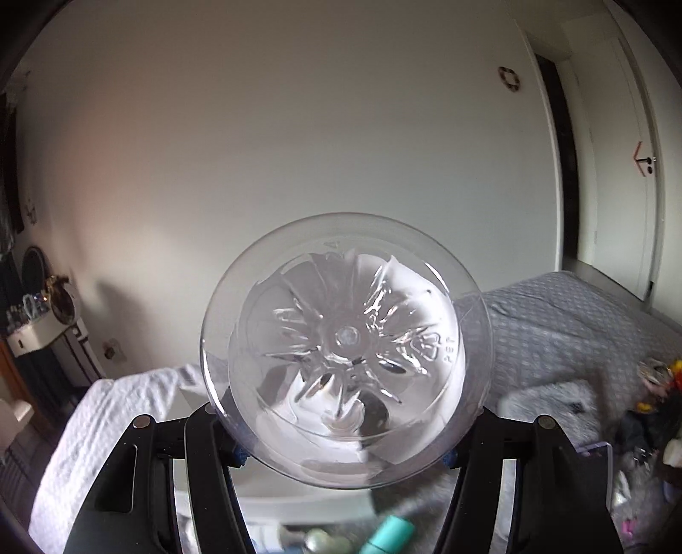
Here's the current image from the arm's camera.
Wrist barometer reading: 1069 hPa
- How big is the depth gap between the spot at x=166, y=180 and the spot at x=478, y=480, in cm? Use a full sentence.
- Subtracting the depth of the spot at x=478, y=480 from that of the spot at x=166, y=180 gives 87.8 centimetres.
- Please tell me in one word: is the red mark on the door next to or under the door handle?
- Next
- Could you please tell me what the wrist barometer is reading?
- 1069 hPa
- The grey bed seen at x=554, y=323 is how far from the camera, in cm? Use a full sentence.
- The z-distance from the camera to the grey bed seen at x=554, y=323 is 49.8 centimetres.
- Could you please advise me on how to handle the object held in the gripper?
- Grip it gently, because thin clear plastic can bend or crack under too much pressure.
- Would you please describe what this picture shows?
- A black gripper holds a round, transparent object in a bedroom with a pale wall, grey and white bedding, assorted items and a door on the right.
